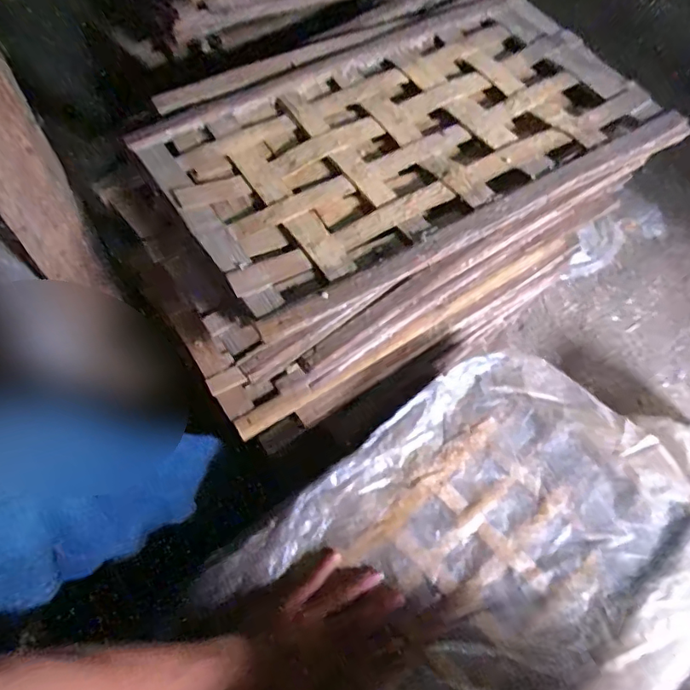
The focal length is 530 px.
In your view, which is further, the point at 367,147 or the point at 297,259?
the point at 367,147

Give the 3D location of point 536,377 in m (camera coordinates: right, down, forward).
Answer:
(0.260, 0.045, 0.710)

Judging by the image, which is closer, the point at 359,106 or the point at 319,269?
the point at 319,269

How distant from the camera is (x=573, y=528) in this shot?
1.967 ft

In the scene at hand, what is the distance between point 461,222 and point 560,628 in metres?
0.436

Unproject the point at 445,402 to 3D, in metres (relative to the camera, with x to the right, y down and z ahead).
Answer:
(0.132, 0.075, 0.683)

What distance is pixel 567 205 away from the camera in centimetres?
69.4

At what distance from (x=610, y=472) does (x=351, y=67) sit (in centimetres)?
60.5

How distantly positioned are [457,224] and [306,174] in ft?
0.599

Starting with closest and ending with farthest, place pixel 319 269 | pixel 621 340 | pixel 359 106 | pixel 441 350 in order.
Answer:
pixel 319 269 < pixel 359 106 < pixel 441 350 < pixel 621 340

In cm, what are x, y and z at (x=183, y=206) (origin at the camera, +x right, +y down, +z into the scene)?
(-16.7, -14.3, 56.4)

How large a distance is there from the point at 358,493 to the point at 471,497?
13.6cm

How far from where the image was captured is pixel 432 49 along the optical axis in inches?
28.77

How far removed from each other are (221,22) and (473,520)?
78.3cm

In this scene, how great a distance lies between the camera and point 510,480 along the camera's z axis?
24.98 inches

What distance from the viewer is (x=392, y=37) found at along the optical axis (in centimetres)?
74.1

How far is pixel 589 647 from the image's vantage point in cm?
52.1

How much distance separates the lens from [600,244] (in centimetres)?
107.7

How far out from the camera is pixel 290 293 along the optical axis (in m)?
0.526

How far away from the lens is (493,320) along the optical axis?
35.86 inches

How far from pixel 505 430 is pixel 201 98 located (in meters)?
0.556

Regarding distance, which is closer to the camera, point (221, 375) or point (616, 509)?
point (616, 509)

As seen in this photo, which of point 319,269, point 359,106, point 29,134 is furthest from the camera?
point 359,106
